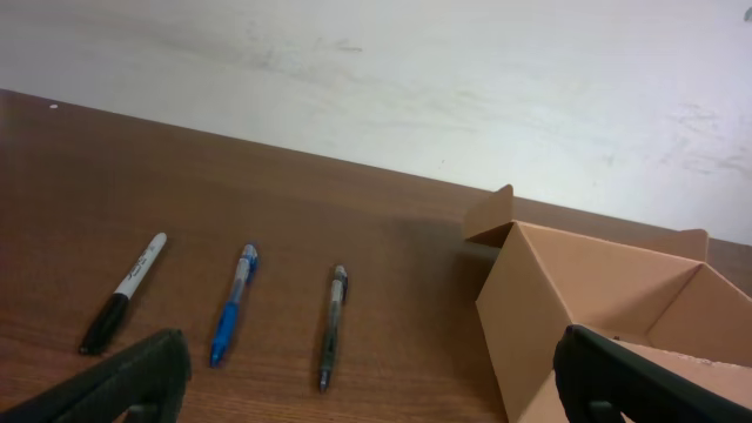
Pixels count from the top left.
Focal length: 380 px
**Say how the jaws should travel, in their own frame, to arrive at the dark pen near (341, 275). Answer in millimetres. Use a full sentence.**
Measured from the fingertips in the end effector's frame, the dark pen near (341, 275) lies 35 mm left, 146 mm down and 235 mm forward.

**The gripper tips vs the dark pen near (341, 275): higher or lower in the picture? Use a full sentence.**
The gripper tips are lower in the picture.

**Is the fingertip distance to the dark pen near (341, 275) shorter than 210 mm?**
no

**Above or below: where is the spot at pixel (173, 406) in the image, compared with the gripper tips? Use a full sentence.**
The spot at pixel (173, 406) appears below the gripper tips in the image.

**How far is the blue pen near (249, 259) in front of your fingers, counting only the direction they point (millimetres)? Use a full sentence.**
For the fingertips to be even with the blue pen near (249, 259), the arm must advance 233 mm.

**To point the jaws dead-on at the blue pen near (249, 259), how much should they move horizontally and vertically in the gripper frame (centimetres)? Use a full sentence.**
The in-plane displacement from the gripper axis to the blue pen near (249, 259) amounts to 12.1 cm left and 12.7 cm down.

